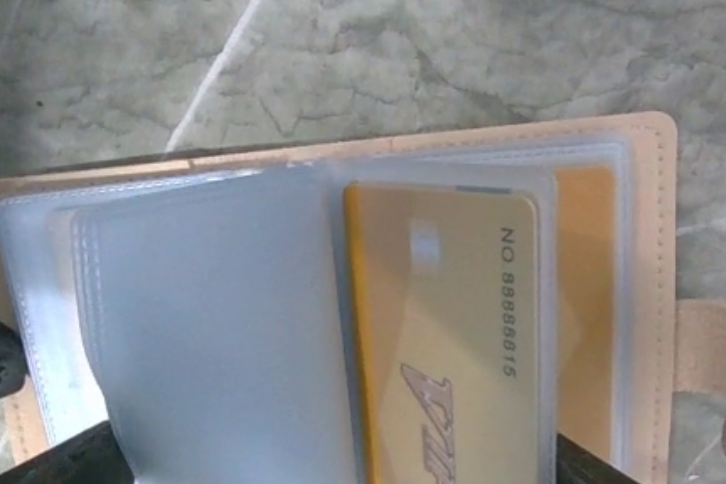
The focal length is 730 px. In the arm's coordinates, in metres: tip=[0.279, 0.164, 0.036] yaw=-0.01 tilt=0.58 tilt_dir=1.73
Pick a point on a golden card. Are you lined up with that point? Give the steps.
Golden card: at (440, 242)
Where the gripper would land: (323, 439)
Error right in the picture ≈ 0.023 m
Error up in the picture ≈ 0.042 m
Picture right, in the arm's axes = (cos(yaw), sin(yaw)) = (cos(-0.01), sin(-0.01)) = (1.000, -0.010)
Picture up, in the arm's axes = (-sin(yaw), cos(yaw)) = (0.010, 1.000)
Move = error right × picture right + error up × picture up = 0.023 × (1.000, -0.010) + 0.042 × (0.010, 1.000) = (0.023, 0.042) m
New position = tip + move = (0.279, 0.164) + (0.023, 0.042) = (0.302, 0.206) m
Length of the move = √(0.023² + 0.042²) = 0.048 m
Lined up (within 0.02 m)? 0.048 ≥ 0.02, so no
